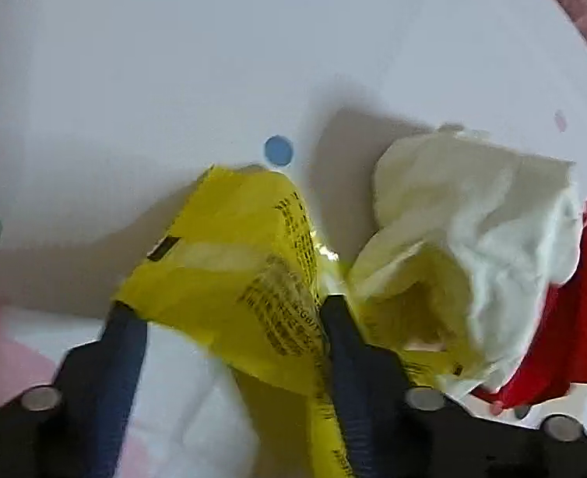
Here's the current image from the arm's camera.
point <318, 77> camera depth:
17.4 cm
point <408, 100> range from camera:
19.2 cm
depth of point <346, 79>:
17.9 cm
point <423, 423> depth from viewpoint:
7.9 cm
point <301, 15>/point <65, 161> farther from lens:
point <301, 15>
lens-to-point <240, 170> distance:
15.8 cm
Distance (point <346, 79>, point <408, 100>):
3.1 cm
